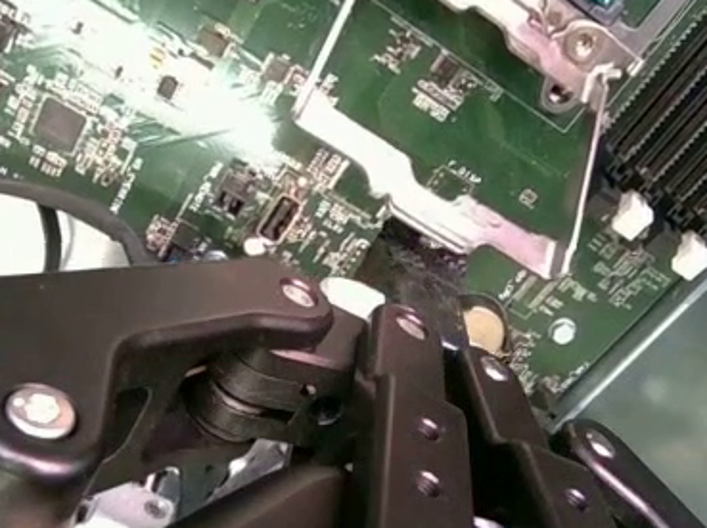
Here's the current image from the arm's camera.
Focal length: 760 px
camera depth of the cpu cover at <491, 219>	20.0 cm.
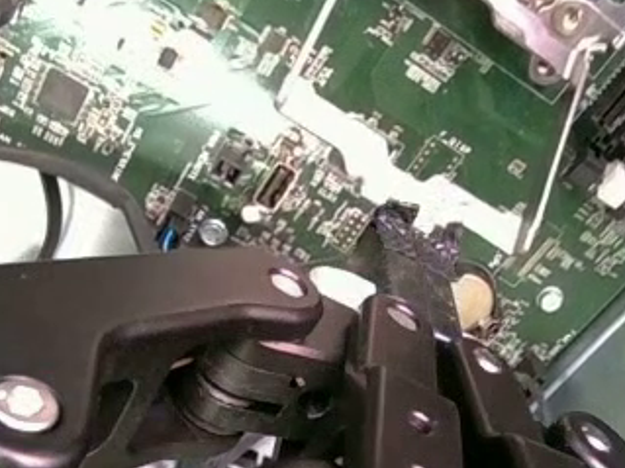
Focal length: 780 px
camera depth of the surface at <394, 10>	19.5 cm.
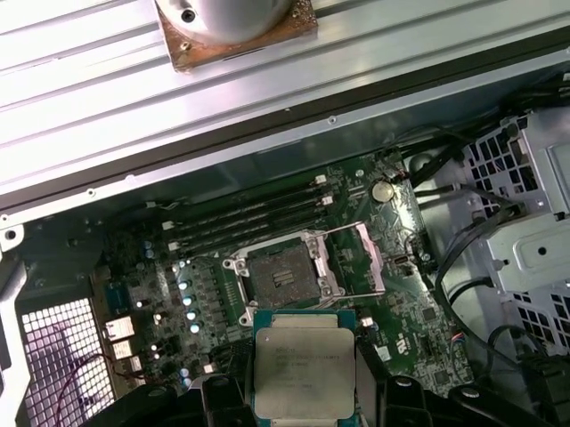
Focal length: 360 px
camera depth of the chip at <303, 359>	15.0 cm.
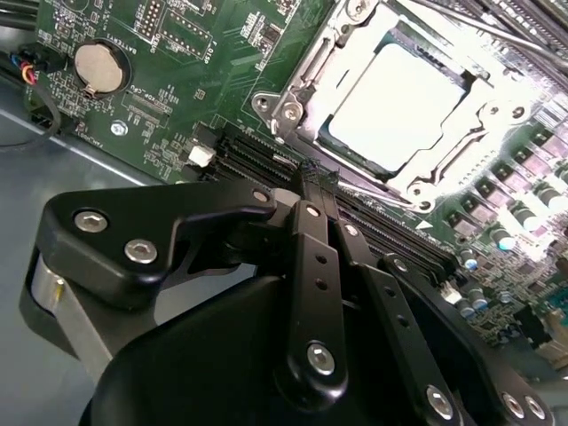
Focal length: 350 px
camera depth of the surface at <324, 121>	14.8 cm.
